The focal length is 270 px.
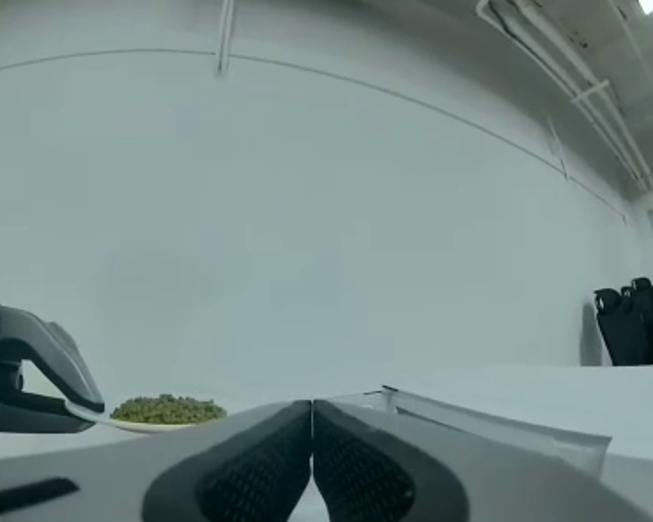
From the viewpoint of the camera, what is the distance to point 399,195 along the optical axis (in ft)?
3.296

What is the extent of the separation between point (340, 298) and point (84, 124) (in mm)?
1006

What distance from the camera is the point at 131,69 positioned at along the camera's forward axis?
2.332 feet

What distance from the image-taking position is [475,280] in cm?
107.5

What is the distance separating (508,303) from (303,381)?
1042 millimetres

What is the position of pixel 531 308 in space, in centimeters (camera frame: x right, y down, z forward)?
(109.4, 24.2, 122.4)

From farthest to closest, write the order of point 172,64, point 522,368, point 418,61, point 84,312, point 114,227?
point 418,61, point 172,64, point 114,227, point 84,312, point 522,368

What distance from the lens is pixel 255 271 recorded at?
0.740m

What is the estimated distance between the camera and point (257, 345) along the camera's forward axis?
0.697 metres

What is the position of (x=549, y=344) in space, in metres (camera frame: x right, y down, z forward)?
(1.285, 0.461, 1.253)

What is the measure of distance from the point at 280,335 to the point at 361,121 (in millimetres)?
877

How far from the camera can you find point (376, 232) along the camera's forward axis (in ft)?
3.034

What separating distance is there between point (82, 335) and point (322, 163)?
2.941 ft

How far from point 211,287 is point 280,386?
1.100 ft

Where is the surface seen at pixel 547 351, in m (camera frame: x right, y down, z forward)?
(1.260, 0.495, 1.235)

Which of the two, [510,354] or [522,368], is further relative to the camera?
[510,354]

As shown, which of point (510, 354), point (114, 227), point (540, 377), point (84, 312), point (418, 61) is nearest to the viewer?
point (540, 377)

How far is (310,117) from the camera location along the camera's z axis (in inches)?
36.78

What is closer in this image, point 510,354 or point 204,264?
point 204,264

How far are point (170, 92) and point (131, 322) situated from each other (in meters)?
0.757

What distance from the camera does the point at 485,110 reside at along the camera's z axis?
1.480 metres

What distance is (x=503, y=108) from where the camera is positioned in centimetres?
160.8

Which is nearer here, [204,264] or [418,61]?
[204,264]
